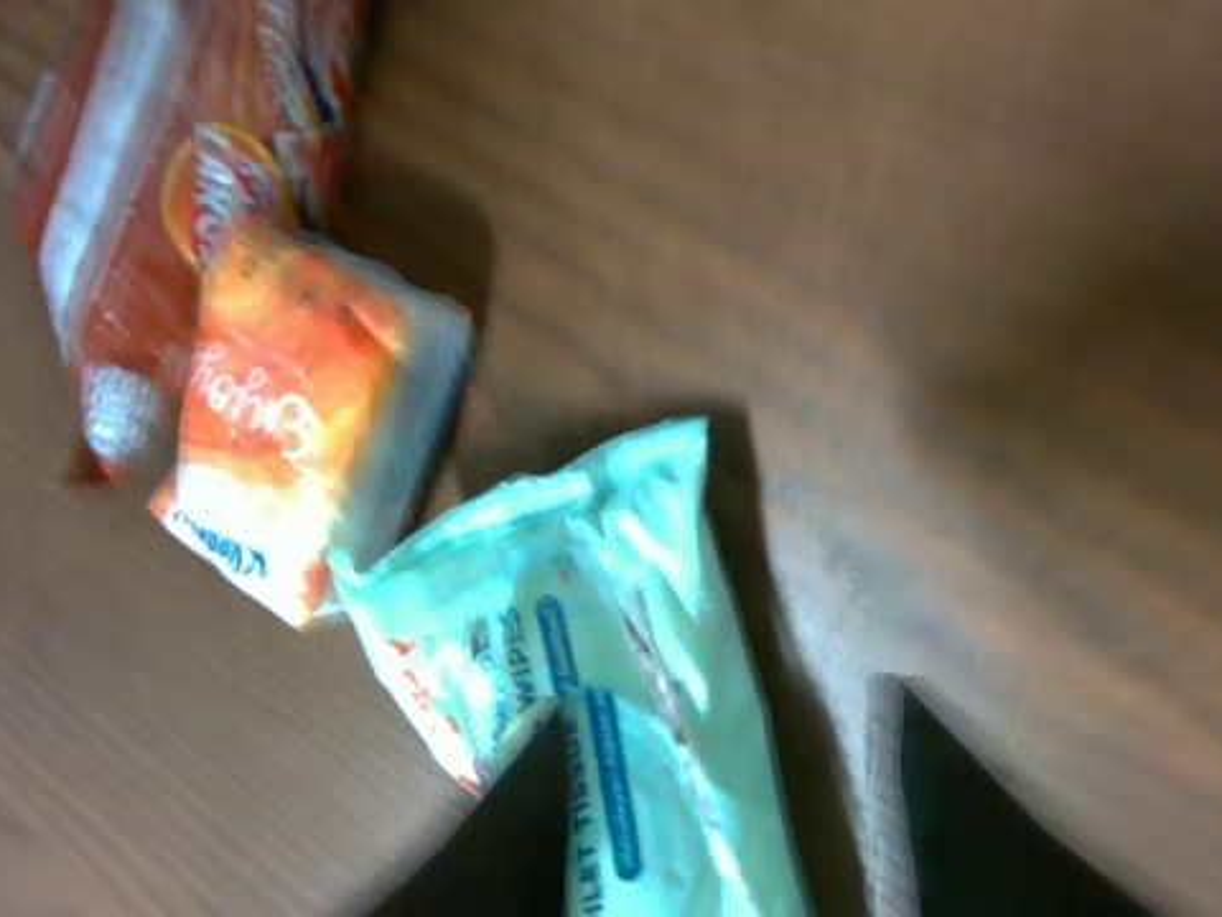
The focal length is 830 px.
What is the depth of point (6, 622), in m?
0.243
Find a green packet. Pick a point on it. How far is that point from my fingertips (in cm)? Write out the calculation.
Where the fingertips would meet: at (711, 758), depth ≈ 9.5 cm
Green packet: at (548, 602), depth ≈ 14.3 cm
Forward = object depth - fingertip depth = 14.3 - 9.5 = 4.8 cm
Right of the fingertips ≈ -2.8 cm
Down from the fingertips ≈ -0.9 cm
Distance = √(forward² + right² + down²) = √(4.8² + (-2.8)² + (-0.9)²) = 5.6 cm
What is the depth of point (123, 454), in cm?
18.0
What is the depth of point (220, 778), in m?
0.221
